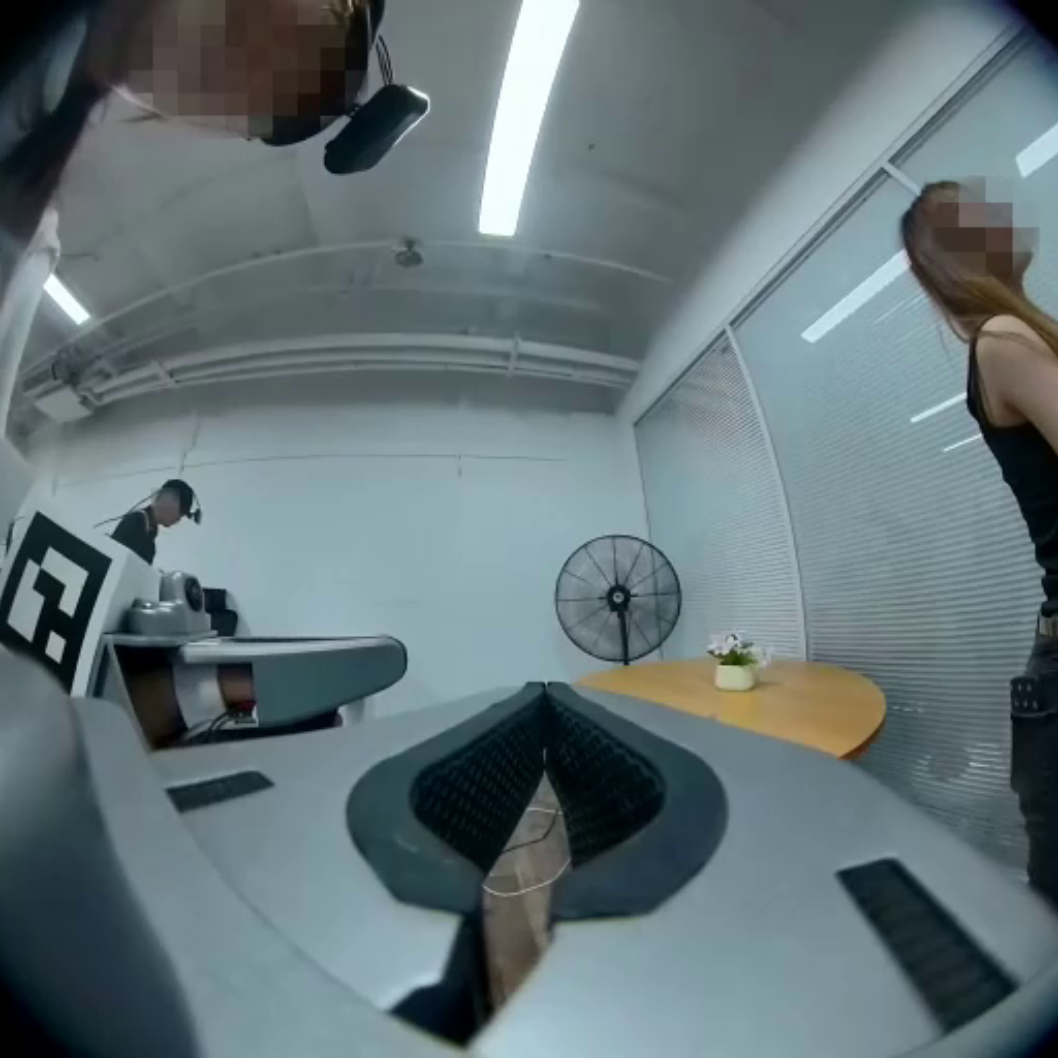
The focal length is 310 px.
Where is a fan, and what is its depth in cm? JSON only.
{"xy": [618, 594], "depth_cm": 191.3}
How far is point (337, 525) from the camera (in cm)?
195.4
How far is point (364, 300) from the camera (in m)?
2.182
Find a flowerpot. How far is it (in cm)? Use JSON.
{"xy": [730, 678], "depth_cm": 81.9}
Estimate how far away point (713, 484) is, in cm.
158.5
